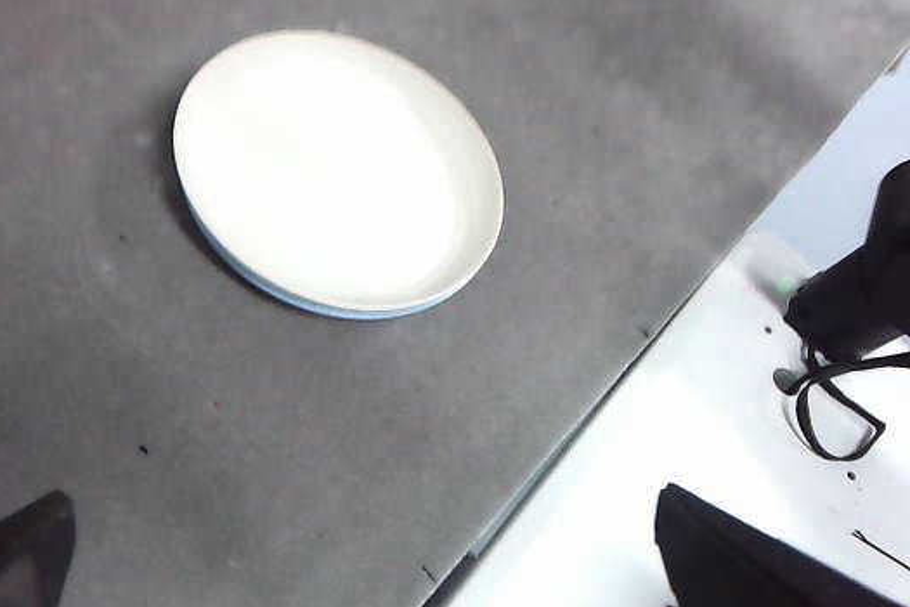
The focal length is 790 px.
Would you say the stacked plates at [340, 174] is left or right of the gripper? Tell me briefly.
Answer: Left for the stacked plates.
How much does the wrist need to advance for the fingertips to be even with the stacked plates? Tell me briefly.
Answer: Something like 39.7cm.
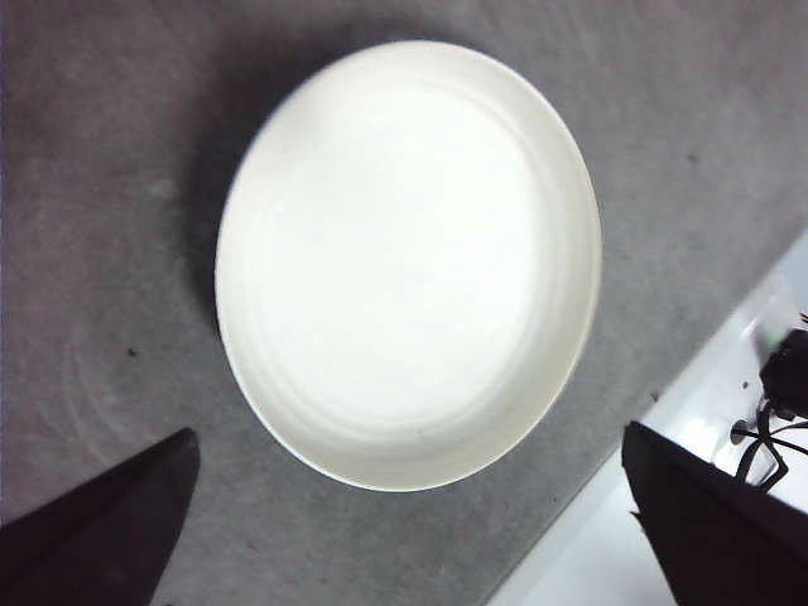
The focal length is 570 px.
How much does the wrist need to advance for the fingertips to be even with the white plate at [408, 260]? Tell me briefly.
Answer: Something like 17.3cm.
